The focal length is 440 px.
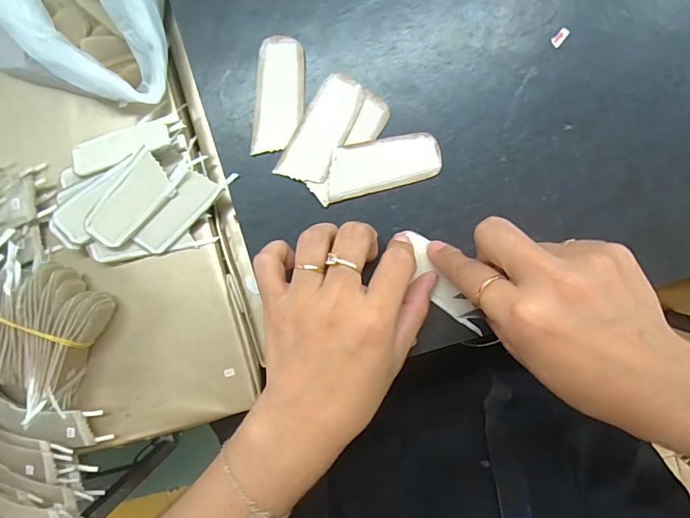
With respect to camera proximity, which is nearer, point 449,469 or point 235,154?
point 235,154

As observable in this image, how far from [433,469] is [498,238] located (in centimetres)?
20.1

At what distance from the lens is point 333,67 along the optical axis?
27.9 centimetres

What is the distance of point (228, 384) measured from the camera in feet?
1.03

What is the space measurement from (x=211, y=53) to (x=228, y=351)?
20.0cm

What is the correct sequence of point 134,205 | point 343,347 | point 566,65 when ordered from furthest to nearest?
point 134,205, point 566,65, point 343,347

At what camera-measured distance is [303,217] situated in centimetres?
28.7

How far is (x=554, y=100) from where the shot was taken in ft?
0.88

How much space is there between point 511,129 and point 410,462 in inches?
10.01

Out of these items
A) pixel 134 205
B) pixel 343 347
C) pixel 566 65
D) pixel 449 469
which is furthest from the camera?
pixel 449 469

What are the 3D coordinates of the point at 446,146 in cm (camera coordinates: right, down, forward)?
(6.4, -7.1, 27.5)

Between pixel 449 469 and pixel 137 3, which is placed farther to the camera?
pixel 449 469

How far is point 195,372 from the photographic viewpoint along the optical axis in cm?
31.6

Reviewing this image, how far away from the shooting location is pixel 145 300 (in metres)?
0.32

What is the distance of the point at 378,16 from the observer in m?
0.28

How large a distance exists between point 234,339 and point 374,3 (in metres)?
0.24

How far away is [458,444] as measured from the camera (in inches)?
13.34

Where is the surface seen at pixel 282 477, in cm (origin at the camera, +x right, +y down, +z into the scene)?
(-3.3, 11.5, 23.0)

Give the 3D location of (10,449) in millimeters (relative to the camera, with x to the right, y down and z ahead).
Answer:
(-232, 133, 305)

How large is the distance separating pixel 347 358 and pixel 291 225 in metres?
0.10

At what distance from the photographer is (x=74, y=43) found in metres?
0.28

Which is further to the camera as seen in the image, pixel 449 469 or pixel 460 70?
pixel 449 469

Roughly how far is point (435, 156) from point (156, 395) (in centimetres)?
25.7
